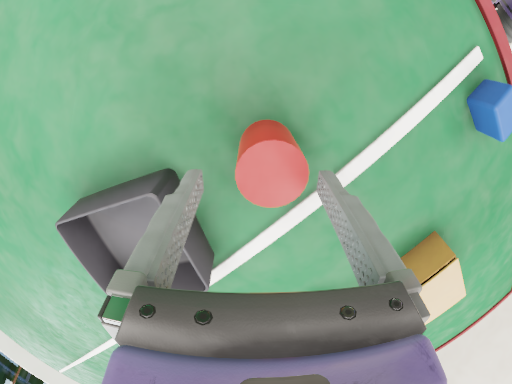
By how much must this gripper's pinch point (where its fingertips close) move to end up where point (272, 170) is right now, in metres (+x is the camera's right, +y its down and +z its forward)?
(0.006, -0.004, -0.027)

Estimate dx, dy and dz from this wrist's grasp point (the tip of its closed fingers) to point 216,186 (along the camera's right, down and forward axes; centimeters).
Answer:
(-3.8, 0.3, 4.4)

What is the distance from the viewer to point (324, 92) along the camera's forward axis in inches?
6.85

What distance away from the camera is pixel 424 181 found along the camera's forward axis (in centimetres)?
21.2

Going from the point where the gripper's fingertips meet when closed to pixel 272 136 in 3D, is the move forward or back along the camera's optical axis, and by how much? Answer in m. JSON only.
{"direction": "back", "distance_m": 0.030}

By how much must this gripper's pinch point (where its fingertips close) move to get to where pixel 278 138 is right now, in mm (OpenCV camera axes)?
(10, -22, -32)

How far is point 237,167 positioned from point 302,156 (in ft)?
0.13

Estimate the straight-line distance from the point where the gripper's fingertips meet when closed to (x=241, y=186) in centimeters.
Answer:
2.6

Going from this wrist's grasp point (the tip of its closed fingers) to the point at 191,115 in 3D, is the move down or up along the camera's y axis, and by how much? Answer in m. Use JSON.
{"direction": "up", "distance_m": 0.053}

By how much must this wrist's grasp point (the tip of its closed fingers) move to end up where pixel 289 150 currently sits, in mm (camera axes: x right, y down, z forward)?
(16, -15, -33)

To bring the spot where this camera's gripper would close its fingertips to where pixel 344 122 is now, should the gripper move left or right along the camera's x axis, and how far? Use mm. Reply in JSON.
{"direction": "right", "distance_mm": 70}

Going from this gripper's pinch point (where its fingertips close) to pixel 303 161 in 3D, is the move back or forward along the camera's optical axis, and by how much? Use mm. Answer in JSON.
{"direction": "back", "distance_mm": 30}

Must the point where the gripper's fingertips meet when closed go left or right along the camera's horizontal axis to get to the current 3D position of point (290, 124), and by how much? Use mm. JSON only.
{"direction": "right", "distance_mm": 24}

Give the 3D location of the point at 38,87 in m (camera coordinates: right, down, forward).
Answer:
(-0.219, -0.105, 0.155)

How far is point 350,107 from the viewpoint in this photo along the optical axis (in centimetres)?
17.9

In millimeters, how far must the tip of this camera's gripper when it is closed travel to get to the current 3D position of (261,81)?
76

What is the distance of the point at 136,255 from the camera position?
8.5cm

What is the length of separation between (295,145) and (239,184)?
41 millimetres

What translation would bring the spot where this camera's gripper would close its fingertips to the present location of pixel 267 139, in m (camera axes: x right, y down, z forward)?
(0.003, -0.021, -0.034)

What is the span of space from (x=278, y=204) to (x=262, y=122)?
0.215ft
